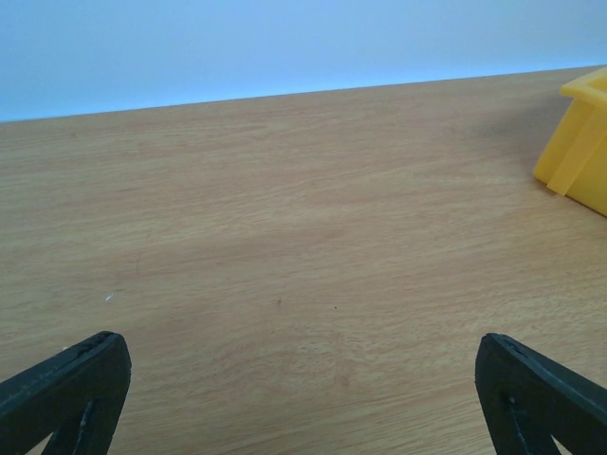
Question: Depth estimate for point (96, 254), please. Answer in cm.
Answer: Around 24.4 centimetres

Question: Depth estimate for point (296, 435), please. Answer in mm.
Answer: Around 166 millimetres

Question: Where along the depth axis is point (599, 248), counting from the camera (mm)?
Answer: Around 250 millimetres

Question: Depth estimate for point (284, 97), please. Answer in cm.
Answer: Around 41.8 centimetres

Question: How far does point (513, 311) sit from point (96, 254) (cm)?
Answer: Around 26.2 centimetres

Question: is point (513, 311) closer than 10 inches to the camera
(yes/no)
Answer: Yes

